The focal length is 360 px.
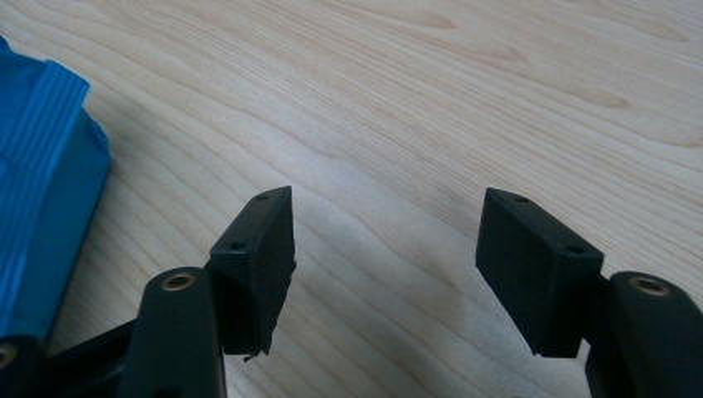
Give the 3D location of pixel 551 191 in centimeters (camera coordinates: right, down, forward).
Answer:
(7.4, -0.3, 13.3)

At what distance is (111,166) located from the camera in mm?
135

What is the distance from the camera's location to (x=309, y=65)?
16.0 cm

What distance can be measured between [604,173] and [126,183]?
180 millimetres

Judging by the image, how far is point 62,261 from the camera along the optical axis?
0.352 feet

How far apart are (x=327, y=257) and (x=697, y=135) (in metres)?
0.158

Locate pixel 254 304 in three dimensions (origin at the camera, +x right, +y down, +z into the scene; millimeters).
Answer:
(-19, 21, 70)

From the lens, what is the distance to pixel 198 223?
12.5 cm

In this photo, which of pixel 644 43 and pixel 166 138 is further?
pixel 644 43

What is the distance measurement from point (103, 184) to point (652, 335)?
15.8 centimetres

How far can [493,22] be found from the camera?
175 mm

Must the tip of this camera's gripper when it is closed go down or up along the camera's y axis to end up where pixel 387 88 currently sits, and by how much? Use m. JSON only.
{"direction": "up", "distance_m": 0.054}

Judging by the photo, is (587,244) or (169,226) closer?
(587,244)

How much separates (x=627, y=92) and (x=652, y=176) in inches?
1.70

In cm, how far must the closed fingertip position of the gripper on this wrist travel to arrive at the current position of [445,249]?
2.7

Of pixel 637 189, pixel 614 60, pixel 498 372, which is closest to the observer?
pixel 498 372

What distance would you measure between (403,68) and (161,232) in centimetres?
11.8

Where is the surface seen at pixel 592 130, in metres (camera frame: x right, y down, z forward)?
(0.099, -0.028, 0.147)

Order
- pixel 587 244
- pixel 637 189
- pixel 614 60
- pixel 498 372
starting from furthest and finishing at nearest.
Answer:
1. pixel 614 60
2. pixel 637 189
3. pixel 498 372
4. pixel 587 244

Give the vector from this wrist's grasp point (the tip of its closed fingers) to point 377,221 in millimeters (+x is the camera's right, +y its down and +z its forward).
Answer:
(0, 1, 14)

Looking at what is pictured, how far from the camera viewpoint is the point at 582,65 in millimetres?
163

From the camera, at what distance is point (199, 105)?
0.149m

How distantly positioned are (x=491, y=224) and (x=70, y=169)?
0.402 ft

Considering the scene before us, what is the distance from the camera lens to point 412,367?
10.6 cm

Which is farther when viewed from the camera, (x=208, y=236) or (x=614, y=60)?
(x=614, y=60)

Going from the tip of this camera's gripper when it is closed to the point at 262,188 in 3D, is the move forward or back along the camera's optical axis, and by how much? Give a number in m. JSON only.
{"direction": "forward", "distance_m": 0.019}

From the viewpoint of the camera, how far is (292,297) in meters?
0.115
